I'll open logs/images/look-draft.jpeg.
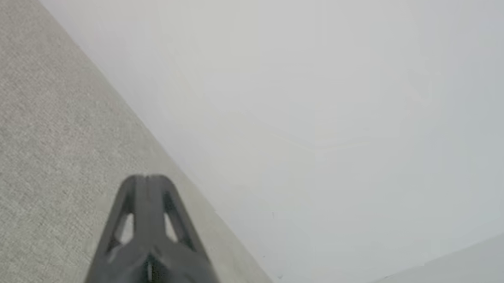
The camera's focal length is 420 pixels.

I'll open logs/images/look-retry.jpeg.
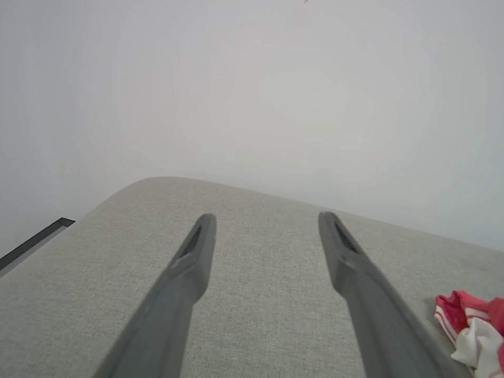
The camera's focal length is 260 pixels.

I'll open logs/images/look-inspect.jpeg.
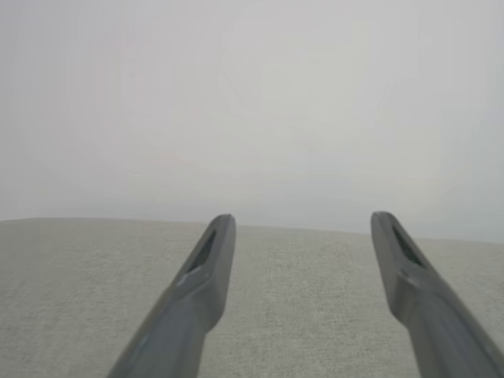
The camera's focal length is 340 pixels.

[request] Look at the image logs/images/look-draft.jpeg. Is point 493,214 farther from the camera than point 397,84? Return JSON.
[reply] {"value": true}
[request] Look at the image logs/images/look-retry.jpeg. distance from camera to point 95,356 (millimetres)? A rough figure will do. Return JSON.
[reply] {"value_mm": 208}
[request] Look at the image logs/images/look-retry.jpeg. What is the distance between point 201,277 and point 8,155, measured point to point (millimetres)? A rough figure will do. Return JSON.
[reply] {"value_mm": 825}
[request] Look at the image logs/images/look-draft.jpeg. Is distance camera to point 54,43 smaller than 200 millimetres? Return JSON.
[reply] {"value": false}
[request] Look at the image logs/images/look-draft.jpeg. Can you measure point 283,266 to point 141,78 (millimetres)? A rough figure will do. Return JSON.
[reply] {"value_mm": 492}
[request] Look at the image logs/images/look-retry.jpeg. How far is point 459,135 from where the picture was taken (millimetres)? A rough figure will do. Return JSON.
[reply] {"value_mm": 539}
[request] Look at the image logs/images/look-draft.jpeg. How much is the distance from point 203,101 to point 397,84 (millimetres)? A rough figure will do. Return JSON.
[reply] {"value_mm": 274}
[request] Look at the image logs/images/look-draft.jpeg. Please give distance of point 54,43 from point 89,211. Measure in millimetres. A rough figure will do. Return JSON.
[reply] {"value_mm": 157}
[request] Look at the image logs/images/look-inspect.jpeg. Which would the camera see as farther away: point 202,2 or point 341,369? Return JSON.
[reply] {"value": "point 202,2"}
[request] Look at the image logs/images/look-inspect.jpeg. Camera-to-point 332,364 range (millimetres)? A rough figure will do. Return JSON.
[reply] {"value_mm": 231}
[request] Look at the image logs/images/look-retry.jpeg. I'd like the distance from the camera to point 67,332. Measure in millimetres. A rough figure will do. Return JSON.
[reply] {"value_mm": 223}
